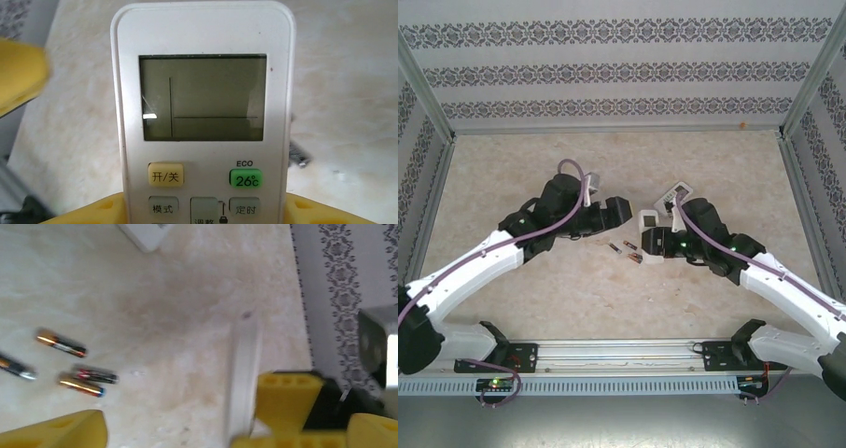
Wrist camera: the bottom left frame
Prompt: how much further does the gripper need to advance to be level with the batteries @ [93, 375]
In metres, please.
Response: 0.152

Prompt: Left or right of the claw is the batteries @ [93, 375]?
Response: left

